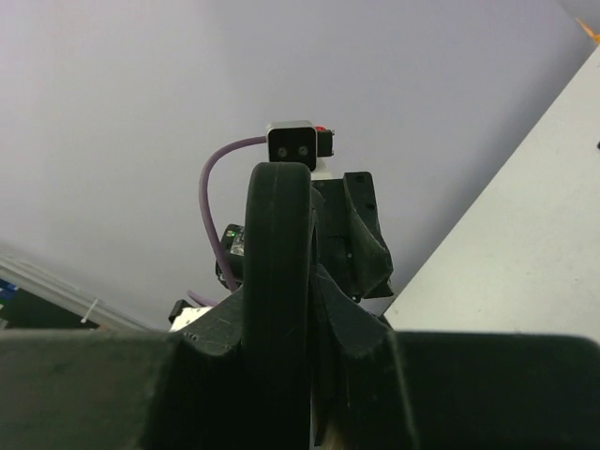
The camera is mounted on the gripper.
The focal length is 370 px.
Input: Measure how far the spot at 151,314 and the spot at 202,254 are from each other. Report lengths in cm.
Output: 17.7
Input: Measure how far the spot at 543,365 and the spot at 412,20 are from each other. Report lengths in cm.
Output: 79.3
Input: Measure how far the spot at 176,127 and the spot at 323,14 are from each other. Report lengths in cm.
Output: 34.1
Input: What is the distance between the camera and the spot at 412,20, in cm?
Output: 69.1
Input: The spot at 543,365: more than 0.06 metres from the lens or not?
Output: No.
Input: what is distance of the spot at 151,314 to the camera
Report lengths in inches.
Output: 31.1
